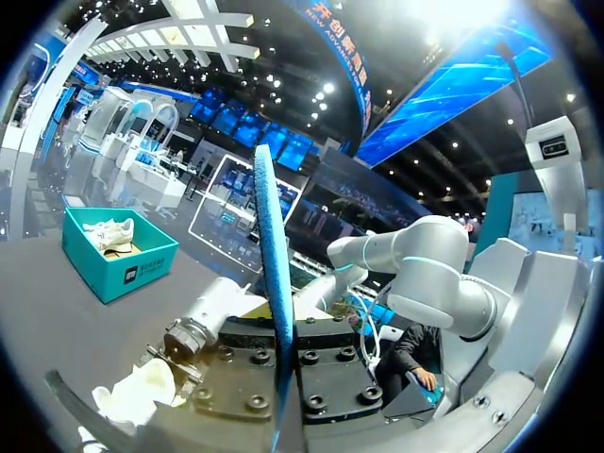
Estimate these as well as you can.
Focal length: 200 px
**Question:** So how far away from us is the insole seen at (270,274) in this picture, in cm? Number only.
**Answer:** 8.2

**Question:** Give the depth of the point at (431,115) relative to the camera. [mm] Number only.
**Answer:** 2856

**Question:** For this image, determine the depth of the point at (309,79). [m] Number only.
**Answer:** 4.249

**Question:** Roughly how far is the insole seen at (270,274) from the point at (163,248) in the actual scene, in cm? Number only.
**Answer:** 64.3

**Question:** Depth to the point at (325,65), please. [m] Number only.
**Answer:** 3.557

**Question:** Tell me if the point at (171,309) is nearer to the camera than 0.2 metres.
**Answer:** no

